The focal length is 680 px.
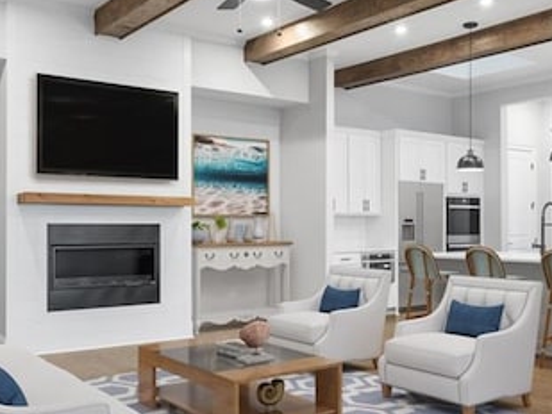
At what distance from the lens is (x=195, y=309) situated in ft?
24.6

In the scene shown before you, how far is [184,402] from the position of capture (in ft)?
13.2

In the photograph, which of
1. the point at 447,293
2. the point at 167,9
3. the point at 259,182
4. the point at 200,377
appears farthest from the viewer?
the point at 259,182

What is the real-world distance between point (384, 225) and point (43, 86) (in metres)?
4.55

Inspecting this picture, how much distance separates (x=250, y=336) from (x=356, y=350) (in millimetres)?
1407

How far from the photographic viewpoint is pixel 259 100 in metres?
8.04

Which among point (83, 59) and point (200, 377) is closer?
point (200, 377)

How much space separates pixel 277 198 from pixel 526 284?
14.6ft

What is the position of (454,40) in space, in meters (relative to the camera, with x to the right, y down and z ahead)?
(1.90, -1.77, 7.21)

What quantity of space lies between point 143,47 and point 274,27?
1.31 m

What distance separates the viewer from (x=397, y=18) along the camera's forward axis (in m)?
5.85

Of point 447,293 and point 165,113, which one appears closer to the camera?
point 447,293

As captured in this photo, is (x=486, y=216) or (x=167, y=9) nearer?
(x=167, y=9)

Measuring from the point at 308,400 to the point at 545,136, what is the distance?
741 centimetres

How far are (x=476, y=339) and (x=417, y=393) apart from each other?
0.57 meters

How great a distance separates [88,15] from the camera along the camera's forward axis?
21.3 ft

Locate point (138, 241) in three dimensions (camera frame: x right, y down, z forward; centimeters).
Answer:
(-134, 35, 679)

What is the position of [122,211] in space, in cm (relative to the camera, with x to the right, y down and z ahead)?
(-148, 5, 673)

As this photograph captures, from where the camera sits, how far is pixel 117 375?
528 centimetres

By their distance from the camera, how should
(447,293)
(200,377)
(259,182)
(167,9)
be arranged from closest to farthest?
(200,377)
(447,293)
(167,9)
(259,182)

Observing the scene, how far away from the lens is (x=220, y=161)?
7989 mm

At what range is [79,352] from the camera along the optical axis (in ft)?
20.7

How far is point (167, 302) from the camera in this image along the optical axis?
6925mm
